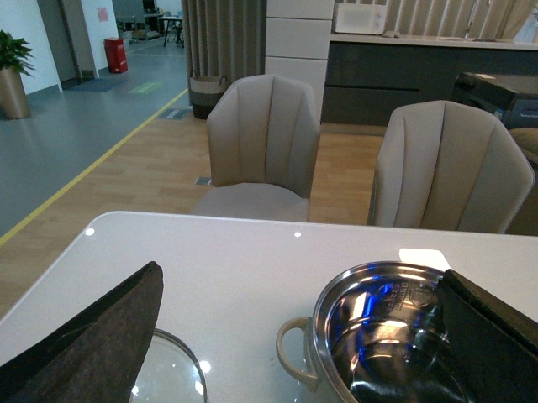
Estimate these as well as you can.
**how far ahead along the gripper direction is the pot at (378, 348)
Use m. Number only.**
0.198

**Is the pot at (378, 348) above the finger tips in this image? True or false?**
false

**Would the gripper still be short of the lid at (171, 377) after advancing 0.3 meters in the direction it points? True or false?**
false

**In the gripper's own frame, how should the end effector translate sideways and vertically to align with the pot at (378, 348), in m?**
right 0.131, down 0.294

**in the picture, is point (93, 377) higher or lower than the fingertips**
lower

